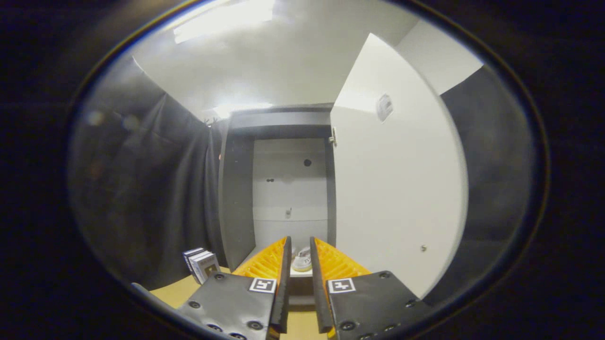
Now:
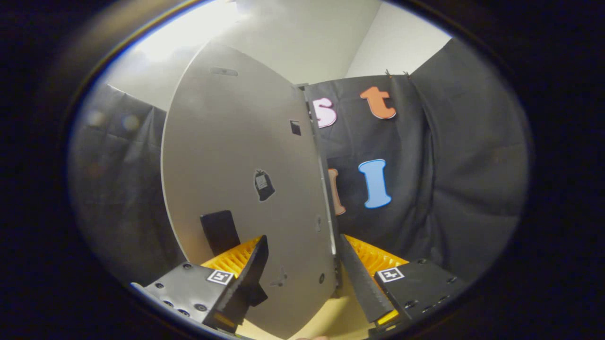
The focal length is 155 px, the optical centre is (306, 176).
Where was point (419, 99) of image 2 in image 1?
hidden
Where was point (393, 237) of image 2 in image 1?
hidden
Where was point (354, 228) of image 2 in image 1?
hidden
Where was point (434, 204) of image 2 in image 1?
hidden
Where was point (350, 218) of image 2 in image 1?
hidden
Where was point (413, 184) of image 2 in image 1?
hidden
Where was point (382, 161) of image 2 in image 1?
hidden
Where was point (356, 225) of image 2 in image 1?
hidden
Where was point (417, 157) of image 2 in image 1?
hidden
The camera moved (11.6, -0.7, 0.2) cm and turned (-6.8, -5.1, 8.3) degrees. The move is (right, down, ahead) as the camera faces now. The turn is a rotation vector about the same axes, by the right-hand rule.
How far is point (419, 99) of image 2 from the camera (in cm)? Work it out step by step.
Match in image 1: hidden, so can't triangulate
Depth by eye ≈ 66.4 cm
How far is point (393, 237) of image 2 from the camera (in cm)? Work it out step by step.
Match in image 1: hidden, so can't triangulate
Depth by eye ≈ 76.6 cm
